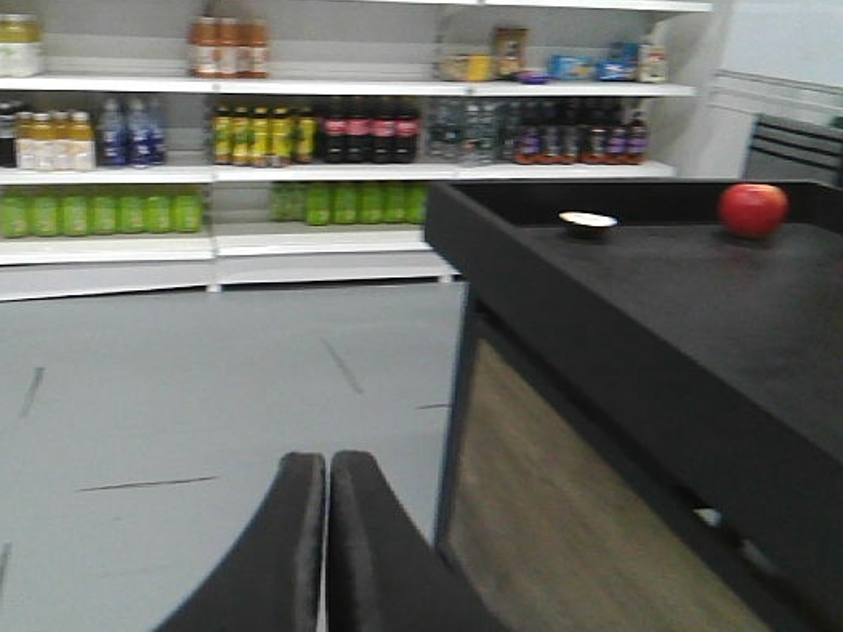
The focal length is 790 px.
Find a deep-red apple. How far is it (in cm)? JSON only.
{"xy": [752, 209], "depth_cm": 123.7}
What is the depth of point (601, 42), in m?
3.204
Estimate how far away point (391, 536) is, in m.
0.091
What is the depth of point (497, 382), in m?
1.178
